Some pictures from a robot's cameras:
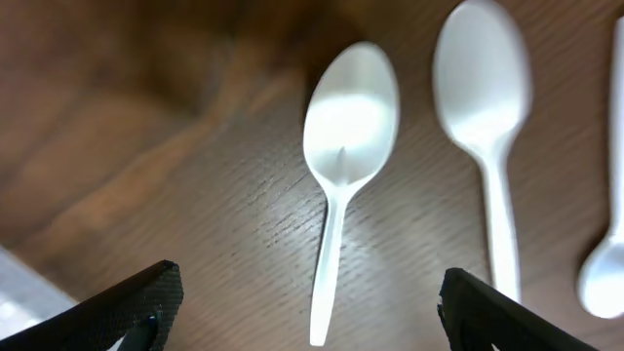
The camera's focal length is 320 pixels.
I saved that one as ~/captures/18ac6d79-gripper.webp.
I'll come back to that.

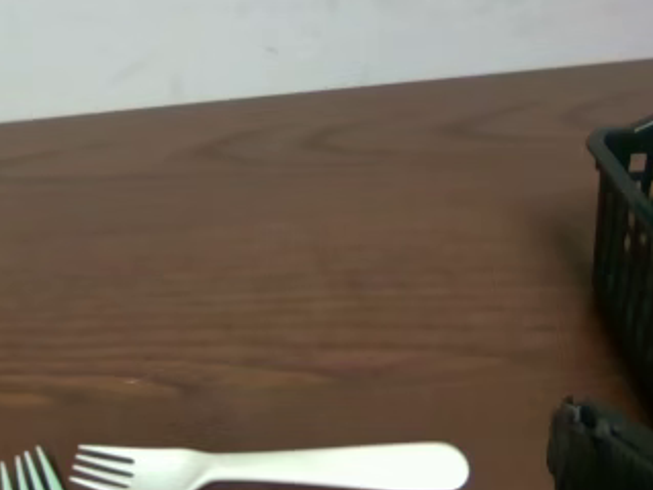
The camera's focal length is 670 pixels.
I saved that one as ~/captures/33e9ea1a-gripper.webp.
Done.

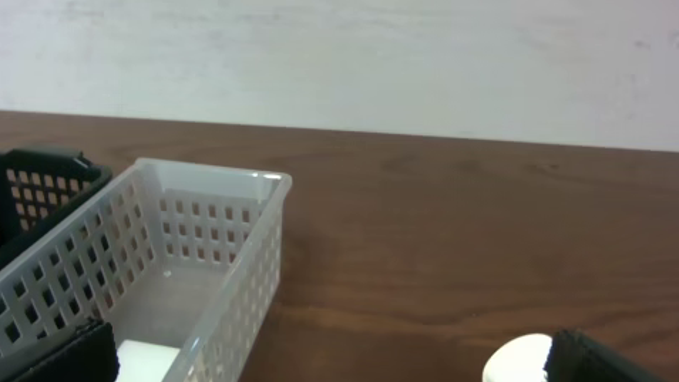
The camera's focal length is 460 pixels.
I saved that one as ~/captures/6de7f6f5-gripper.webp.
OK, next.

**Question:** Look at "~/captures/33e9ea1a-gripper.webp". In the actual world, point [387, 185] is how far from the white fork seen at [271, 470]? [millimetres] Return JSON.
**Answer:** {"answer_mm": 238}

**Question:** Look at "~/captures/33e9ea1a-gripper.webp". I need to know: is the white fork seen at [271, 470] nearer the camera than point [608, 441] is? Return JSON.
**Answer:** {"answer": false}

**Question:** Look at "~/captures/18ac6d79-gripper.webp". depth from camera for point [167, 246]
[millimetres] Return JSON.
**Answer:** {"answer_mm": 167}

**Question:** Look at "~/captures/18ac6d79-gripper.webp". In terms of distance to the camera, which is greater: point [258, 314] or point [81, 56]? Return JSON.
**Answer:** {"answer": "point [258, 314]"}

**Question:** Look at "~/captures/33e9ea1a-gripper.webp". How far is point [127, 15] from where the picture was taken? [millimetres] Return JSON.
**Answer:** {"answer_mm": 525}

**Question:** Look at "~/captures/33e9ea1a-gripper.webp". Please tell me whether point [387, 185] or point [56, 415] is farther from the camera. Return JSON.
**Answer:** {"answer": "point [387, 185]"}

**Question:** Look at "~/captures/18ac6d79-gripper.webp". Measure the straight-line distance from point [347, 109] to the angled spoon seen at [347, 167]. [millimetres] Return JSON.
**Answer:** {"answer_mm": 26}

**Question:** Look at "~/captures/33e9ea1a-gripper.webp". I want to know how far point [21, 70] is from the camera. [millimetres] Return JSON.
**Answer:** {"answer_mm": 539}

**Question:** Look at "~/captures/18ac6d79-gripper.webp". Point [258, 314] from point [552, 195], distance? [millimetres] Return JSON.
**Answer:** {"answer_mm": 170}

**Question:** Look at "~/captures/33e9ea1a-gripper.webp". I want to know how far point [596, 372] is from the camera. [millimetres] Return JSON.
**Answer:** {"answer_mm": 331}

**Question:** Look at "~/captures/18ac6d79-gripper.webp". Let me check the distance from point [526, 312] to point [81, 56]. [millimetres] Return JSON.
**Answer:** {"answer_mm": 175}

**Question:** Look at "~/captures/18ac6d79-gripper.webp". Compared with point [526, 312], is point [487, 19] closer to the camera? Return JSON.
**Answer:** {"answer": false}

